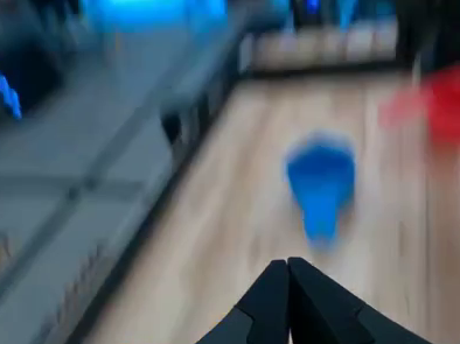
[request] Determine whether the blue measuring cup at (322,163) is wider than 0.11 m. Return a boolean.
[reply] false
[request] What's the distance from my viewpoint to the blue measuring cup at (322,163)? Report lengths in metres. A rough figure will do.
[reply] 0.46 m
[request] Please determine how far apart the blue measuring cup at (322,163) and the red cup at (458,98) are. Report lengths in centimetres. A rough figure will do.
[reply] 19 cm
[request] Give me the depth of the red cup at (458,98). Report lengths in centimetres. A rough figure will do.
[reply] 48 cm
